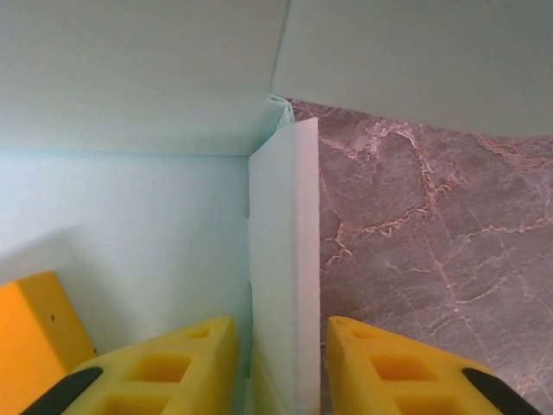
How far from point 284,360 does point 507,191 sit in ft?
0.292

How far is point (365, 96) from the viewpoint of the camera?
10.2cm

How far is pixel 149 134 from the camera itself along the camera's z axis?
0.088 meters

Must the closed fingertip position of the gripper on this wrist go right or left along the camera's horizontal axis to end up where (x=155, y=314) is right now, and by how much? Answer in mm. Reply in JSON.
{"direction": "left", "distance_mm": 35}

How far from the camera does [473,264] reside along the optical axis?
0.105 meters

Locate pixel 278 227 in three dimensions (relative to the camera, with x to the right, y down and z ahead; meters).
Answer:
(0.000, 0.005, 0.071)

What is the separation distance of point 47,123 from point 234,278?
0.063 meters

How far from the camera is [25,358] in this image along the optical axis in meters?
0.076

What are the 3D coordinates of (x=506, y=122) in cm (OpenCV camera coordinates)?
(7.3, -2.7, 10.8)

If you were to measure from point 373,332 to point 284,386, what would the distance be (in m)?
0.025

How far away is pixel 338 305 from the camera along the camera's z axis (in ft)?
0.330

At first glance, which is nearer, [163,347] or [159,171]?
[163,347]

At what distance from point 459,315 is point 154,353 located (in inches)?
3.49

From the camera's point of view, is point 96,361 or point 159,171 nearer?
point 96,361

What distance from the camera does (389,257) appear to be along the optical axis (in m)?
0.103

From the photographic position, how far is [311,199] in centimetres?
6.4

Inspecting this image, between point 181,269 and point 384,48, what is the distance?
8.7cm

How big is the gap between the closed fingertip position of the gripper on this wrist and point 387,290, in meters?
0.035

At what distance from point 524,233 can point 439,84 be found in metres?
0.055

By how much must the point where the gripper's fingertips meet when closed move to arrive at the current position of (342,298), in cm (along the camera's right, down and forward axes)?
(1.8, -0.7, 0.7)

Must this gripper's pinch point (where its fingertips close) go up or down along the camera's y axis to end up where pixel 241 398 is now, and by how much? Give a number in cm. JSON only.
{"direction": "down", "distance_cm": 2.1}

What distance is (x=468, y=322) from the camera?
10.4 centimetres

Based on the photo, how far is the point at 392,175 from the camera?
10.4cm

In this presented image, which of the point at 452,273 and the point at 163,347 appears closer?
the point at 163,347

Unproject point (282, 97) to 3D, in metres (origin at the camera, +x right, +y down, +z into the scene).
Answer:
(0.001, -0.030, 0.095)
